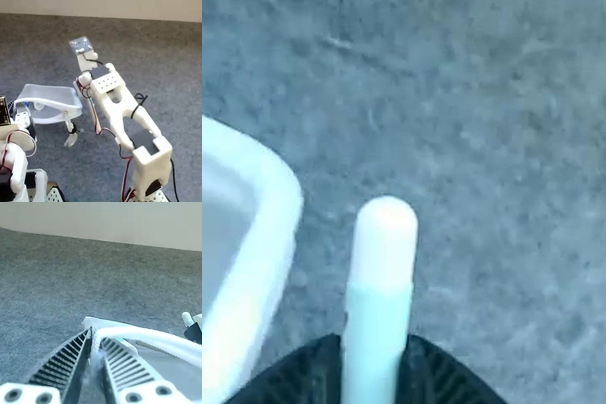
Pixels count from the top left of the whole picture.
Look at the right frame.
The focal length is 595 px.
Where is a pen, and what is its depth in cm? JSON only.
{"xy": [378, 266], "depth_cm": 11.9}
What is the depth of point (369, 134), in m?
0.17
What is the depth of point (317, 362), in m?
0.12
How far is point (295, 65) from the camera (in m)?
0.17
